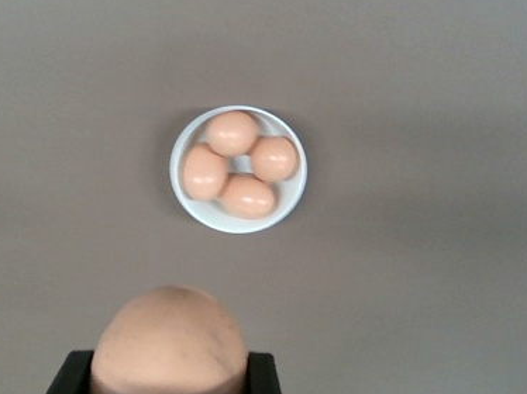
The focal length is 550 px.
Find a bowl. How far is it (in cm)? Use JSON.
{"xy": [210, 214], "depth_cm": 50.8}
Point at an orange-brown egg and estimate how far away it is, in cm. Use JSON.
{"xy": [272, 158], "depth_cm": 47.8}
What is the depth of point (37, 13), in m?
0.492
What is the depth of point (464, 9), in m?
0.477
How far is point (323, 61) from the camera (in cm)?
49.7
